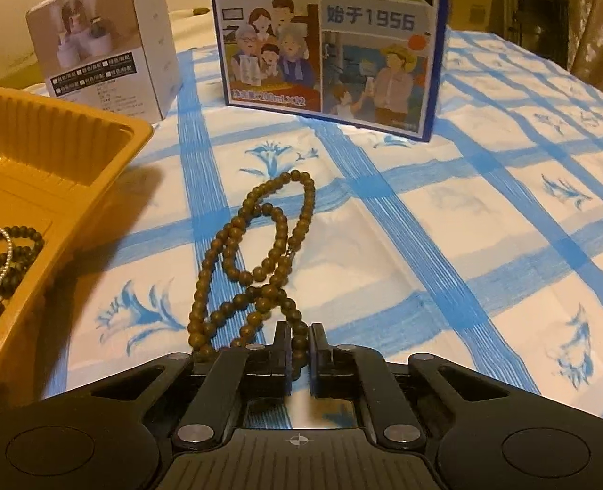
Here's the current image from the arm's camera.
Question: Estimate how far from the lens point [101, 79] is. Report lengths in cm. A rough figure will do.
Answer: 31

Question: Estimate how far from the lens point [435, 257] is. Report lengths in cm. A rough figure will do.
Answer: 20

Question: Estimate how far from the lens point [576, 72] is. Report lengths in cm. A rough figure will do.
Answer: 112

Question: Estimate how far from the lens point [217, 334] is. Report lengths in cm. A rough figure will do.
Answer: 18

